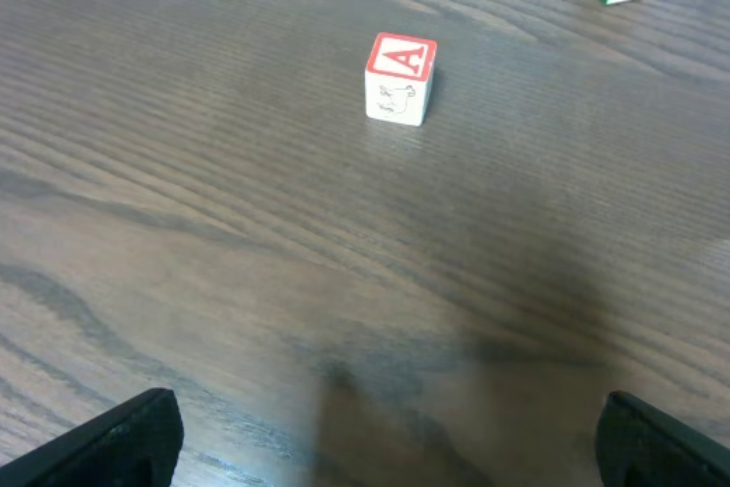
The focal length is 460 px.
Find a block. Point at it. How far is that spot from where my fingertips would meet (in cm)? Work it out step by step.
Where the fingertips would meet: pixel (380, 415), depth ≈ 9.5 cm
Block: pixel (402, 58), depth ≈ 22.0 cm
Forward = object depth - fingertip depth = 22.0 - 9.5 = 12.5 cm
Right of the fingertips ≈ 0.9 cm
Down from the fingertips ≈ -12.8 cm
Total distance = √(forward² + right² + down²) = √(12.5² + 0.9² + (-12.8)²) = 17.9 cm
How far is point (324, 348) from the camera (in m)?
0.186
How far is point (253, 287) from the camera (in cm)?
19.8
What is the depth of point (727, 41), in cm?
27.6
